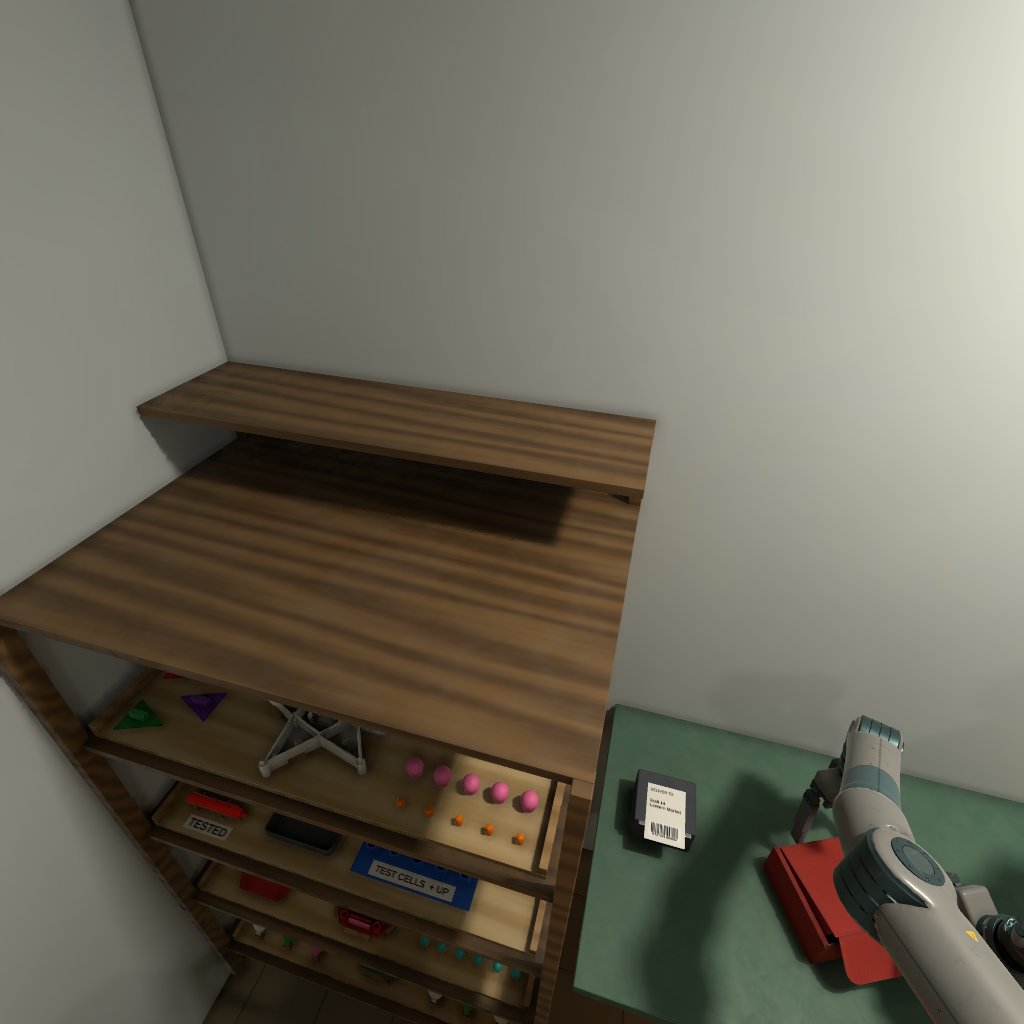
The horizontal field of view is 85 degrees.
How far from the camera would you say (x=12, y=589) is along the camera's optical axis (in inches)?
32.26

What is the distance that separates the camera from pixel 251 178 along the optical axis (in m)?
0.937

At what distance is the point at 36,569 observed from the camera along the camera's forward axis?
85.6 cm

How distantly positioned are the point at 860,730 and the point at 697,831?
0.417m

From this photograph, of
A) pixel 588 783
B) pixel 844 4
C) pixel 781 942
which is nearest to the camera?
pixel 588 783

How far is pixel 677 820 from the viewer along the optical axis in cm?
110.4

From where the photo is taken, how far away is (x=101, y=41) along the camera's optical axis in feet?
2.669

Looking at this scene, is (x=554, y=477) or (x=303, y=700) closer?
(x=303, y=700)

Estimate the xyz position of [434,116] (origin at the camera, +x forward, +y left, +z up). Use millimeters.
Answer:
(815, 113, 576)

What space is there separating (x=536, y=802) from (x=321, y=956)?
1084mm

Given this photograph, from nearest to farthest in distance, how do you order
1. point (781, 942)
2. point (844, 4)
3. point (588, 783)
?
1. point (588, 783)
2. point (844, 4)
3. point (781, 942)

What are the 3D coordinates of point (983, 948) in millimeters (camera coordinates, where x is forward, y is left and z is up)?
(578, -487, -451)

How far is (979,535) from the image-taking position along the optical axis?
933mm

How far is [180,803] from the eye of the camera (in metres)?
1.171

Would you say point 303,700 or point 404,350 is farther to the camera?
point 404,350

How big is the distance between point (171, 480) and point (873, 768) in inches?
50.83

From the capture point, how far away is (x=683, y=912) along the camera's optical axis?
1.041m

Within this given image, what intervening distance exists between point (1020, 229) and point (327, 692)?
104.5cm

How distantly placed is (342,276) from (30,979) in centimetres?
133.8

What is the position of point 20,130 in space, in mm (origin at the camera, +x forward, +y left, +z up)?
(736, 647, 502)

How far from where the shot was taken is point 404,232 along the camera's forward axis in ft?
3.010

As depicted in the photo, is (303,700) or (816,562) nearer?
(303,700)

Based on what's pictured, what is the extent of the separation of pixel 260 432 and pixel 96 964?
111.6 cm
